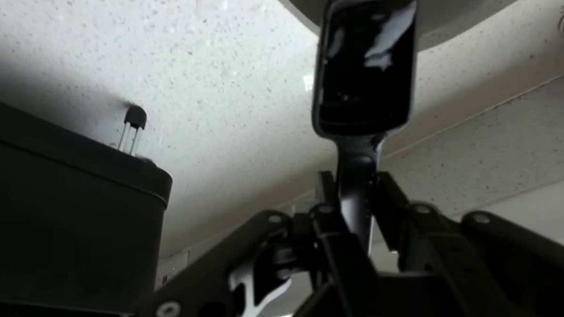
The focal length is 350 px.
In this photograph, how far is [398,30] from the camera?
0.412ft

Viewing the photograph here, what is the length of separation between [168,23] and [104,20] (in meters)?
0.05

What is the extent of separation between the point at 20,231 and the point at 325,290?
0.776 ft

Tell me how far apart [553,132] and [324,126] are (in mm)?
349

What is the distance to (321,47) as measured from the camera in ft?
0.42

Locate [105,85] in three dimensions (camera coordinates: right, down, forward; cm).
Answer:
(-16.4, -6.8, 32.4)

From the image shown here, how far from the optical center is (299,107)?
1.211ft

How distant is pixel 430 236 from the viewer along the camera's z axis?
0.333 feet

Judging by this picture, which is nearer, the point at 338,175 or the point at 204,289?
the point at 204,289

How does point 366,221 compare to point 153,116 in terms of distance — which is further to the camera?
point 153,116

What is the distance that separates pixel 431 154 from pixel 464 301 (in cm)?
37.2

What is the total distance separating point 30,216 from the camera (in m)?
0.24

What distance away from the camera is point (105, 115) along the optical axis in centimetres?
35.7

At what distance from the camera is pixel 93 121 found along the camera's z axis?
0.36 m

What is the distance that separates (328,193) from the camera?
5.73 inches

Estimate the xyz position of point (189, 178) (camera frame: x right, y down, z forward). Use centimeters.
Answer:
(-12.4, 2.7, 47.0)

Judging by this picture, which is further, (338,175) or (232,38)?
(232,38)

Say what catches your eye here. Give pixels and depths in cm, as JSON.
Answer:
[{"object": "black ladle", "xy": [364, 78], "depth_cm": 13.3}]
